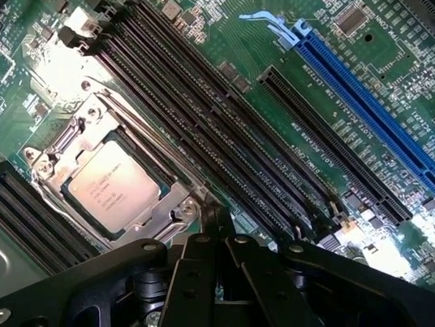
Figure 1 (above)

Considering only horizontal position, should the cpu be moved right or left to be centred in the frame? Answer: Right
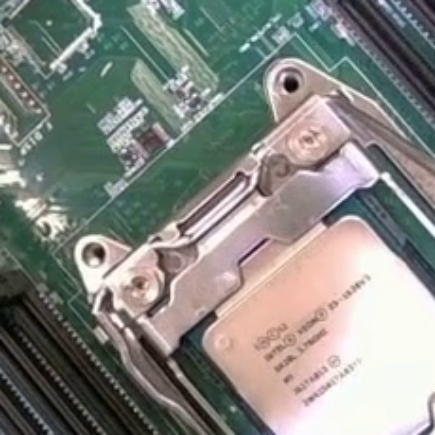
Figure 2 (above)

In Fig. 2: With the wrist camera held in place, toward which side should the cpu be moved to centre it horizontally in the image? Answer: Left
